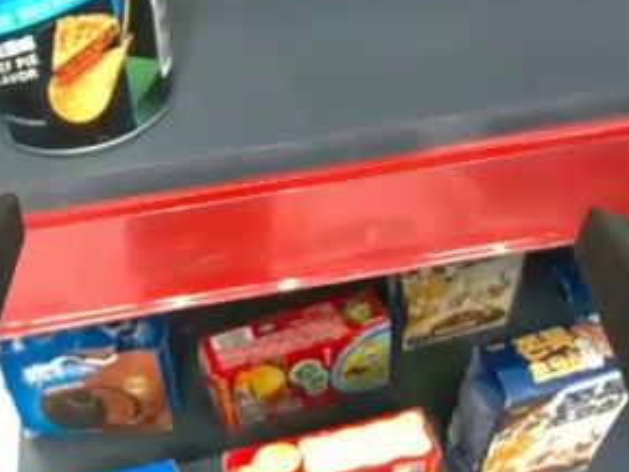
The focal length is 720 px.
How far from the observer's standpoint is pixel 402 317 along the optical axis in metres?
0.591

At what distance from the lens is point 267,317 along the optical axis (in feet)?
1.732

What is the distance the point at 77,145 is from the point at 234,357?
0.310m

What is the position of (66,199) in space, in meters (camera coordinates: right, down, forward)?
(-0.078, -0.011, 0.219)

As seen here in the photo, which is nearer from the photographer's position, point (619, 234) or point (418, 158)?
point (619, 234)

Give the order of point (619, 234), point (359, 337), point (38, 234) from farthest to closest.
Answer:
point (359, 337) > point (38, 234) > point (619, 234)

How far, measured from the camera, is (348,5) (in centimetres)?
28.1

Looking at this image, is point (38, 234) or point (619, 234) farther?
point (38, 234)

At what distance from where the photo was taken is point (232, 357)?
50.8 cm

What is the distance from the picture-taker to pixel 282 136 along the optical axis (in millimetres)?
230

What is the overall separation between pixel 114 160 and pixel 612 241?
0.504 feet

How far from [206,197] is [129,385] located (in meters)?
0.344

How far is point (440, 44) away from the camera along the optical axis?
26.6 centimetres

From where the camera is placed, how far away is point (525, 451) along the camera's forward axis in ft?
1.633

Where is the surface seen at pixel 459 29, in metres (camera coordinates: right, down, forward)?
(0.052, -0.075, 0.272)

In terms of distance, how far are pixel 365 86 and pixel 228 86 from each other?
0.047m

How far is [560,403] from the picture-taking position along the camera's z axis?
46.4 cm

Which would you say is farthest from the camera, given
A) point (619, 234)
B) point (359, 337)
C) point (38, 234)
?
point (359, 337)

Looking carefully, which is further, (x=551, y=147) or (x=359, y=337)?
(x=359, y=337)

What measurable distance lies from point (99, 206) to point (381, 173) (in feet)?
0.284

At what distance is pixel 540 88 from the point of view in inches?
9.86

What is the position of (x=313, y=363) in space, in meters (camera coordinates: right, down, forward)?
(-0.002, 0.095, 0.532)

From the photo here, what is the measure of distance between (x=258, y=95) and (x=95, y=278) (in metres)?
0.083
